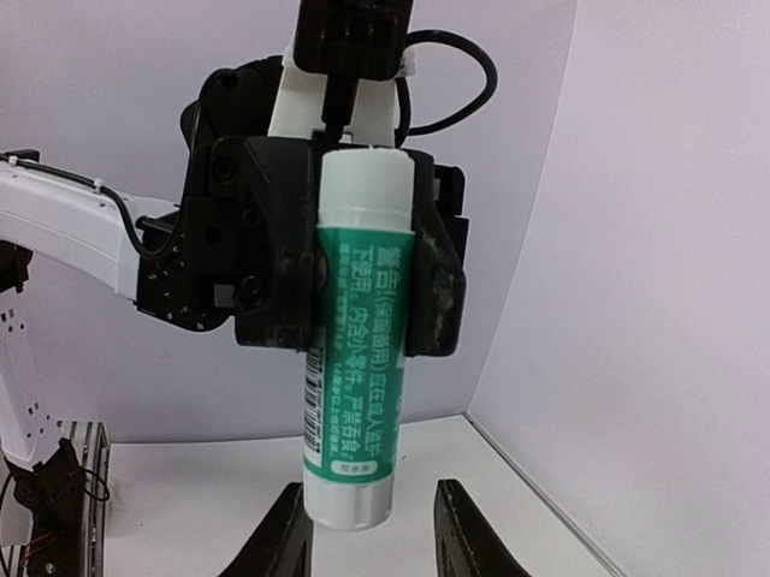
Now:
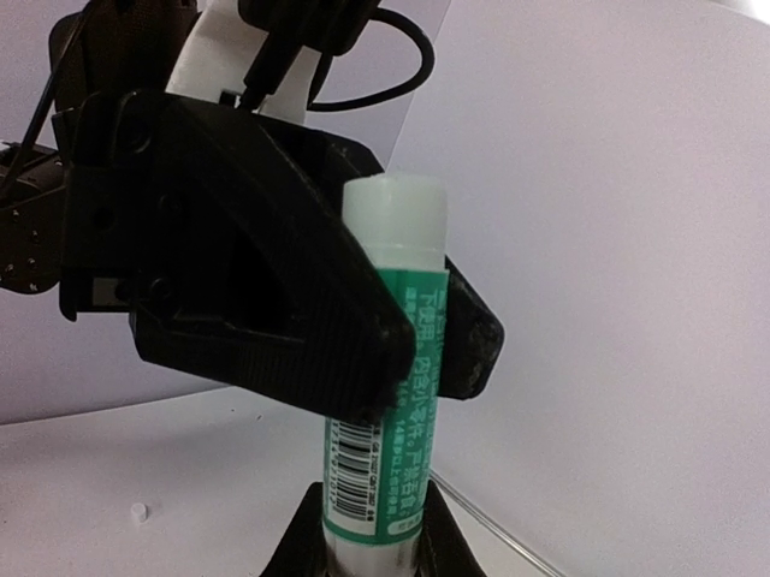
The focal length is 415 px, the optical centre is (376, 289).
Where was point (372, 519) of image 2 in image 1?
moved
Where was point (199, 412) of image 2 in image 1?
hidden
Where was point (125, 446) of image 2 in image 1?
[270, 474]
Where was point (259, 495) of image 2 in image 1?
[393, 530]
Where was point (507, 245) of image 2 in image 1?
[649, 286]
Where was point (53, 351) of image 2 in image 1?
[209, 383]
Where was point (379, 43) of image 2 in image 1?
[509, 92]
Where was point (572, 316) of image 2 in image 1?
[715, 356]
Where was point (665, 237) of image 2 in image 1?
out of view
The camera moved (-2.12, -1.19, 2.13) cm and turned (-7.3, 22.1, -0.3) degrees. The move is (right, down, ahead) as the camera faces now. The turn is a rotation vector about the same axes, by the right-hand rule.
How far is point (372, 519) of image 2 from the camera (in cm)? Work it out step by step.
Match in image 1: it moved, so can't triangulate
Depth ≈ 6.5 cm
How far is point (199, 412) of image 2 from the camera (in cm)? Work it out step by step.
Match in image 1: hidden, so can't triangulate
Depth ≈ 64.0 cm
